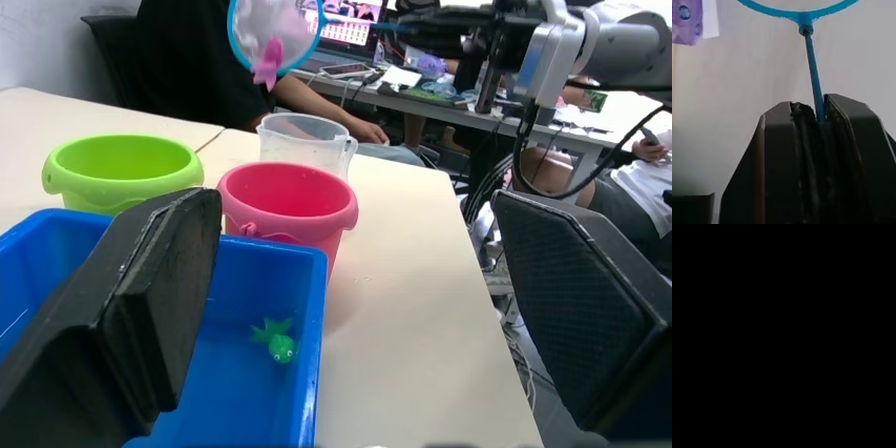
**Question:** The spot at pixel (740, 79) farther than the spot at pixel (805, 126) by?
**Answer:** I'd say 0.706 meters.

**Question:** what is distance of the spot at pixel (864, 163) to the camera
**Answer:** 0.064 meters from the camera.

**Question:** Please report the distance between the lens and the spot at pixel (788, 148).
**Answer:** Roughly 0.069 meters from the viewpoint.

